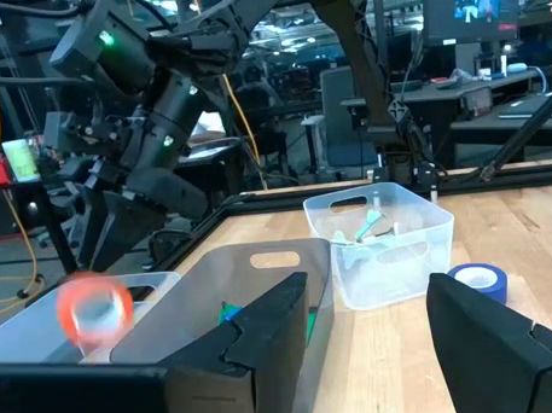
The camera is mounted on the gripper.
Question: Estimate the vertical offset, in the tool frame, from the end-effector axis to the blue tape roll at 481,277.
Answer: For the arm to point straight at the blue tape roll at 481,277, its up/down shift in gripper coordinates is 13.8 centimeters down.

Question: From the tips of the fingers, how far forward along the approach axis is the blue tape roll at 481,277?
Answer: Roughly 26.5 centimeters ahead of the tips.

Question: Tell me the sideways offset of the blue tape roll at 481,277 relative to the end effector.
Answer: 14.5 centimeters to the right to line up with the blue tape roll at 481,277.

